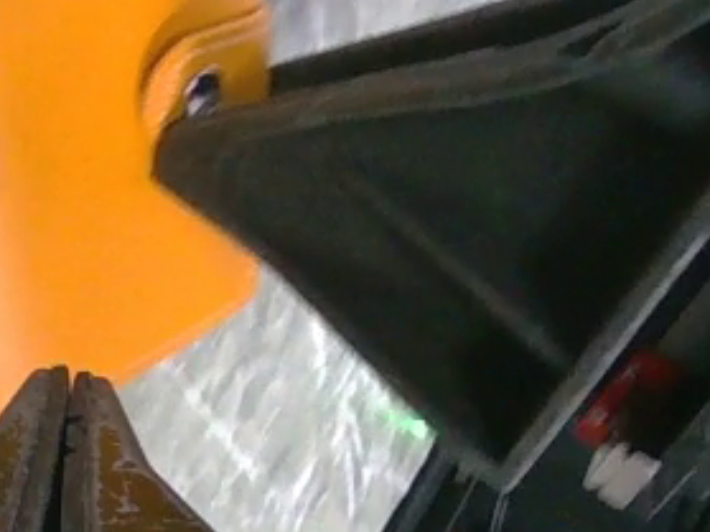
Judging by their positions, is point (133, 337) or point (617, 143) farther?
point (133, 337)

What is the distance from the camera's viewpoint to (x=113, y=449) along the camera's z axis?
0.108 meters

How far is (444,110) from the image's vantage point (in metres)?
0.165

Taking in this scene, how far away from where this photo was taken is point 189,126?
0.187m

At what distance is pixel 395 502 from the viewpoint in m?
0.359

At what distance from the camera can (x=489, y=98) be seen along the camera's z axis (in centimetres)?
15.9

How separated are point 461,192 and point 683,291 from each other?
0.033 m

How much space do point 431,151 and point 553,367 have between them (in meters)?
0.036

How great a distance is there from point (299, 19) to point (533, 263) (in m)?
0.109

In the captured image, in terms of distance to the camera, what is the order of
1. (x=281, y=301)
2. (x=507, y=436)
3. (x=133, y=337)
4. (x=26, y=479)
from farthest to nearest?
(x=281, y=301)
(x=133, y=337)
(x=507, y=436)
(x=26, y=479)

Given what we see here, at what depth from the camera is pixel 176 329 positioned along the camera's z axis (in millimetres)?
213

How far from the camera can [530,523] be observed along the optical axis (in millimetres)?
384

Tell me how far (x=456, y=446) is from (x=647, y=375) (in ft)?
0.097

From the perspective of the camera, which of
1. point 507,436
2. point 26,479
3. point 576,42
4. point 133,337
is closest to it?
point 26,479

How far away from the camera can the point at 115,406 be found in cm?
12.4

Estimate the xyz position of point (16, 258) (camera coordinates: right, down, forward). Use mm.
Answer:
(-55, -1, 173)

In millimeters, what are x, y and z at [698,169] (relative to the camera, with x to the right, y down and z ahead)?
(42, -12, 152)

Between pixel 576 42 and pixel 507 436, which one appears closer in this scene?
pixel 576 42

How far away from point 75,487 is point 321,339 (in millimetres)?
200

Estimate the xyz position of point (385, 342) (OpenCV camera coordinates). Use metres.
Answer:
(0.004, 0.012, 0.181)

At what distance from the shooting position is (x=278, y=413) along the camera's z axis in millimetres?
286

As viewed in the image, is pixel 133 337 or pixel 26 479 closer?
pixel 26 479

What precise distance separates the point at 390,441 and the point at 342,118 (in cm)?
19.0
